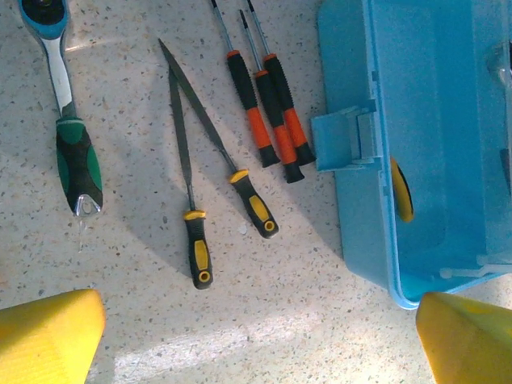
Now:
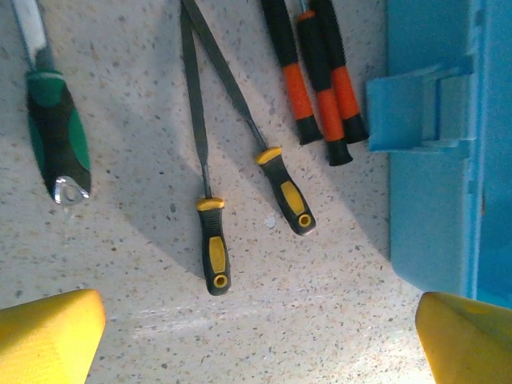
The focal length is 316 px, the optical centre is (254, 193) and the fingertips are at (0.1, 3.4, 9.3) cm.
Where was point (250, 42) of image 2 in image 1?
[221, 93]
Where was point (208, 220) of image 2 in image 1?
[193, 227]
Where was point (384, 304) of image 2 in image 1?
[342, 297]
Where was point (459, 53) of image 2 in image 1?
[365, 98]
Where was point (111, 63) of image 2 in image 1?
[117, 111]
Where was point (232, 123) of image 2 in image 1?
[210, 153]
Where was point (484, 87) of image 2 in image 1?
[384, 120]
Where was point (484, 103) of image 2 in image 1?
[386, 131]
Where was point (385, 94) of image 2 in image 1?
[324, 127]
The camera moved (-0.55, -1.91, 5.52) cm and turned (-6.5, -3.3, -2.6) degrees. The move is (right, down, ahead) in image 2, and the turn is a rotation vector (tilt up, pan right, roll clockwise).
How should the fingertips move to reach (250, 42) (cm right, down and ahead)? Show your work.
In image 1: (221, 93)
Lens distortion: small
With the camera's turn undone = (221, 93) rotated by (6.5, 3.3, 2.6) degrees = (244, 51)
Shift in y = 51 − 42 = 9 px, too small to triangulate
Depth ≈ 18.6 cm
Right of the camera = (x − centre x) × depth / focal length = (250 − 254) × 18.6 / 316 = -0.2 cm
Down from the camera = (y − centre y) × depth / focal length = (42 − 193) × 18.6 / 316 = -8.9 cm
Offset = (right, down, depth) − fingertips = (-0.2, -8.9, 18.6) − (0.1, 3.4, 9.3) = (-0.3, -12.3, 9.3) cm
Would the fingertips close on that exact spot? no
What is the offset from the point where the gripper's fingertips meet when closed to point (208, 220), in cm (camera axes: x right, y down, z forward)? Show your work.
In image 1: (193, 227)
Lens distortion: small
With the camera's turn undone = (193, 227) rotated by (6.5, 3.3, 2.6) degrees = (211, 189)
Shift in y = 189 − 220 = -31 px
Pixels from centre = 189 − 193 = -4 px
Depth = (focal length × move down − pixels from centre × move ahead) / shift = (316 × (-1.91) − (-4) × 5.52) / (-31) = (-603.56 − (-22.08)) / (-31) = -581.48 / (-31) = 18.8 cm
Right of the camera = (x − centre x) × depth / focal length = (208 − 254) × 18.8 / 316 = -2.7 cm
Down from the camera = (y − centre y) × depth / focal length = (220 − 193) × 18.8 / 316 = 1.6 cm
Offset = (right, down, depth) − fingertips = (-2.7, 1.6, 18.8) − (0.1, 3.4, 9.3) = (-2.8, -1.8, 9.5) cm
Would the fingertips close on that exact spot? no
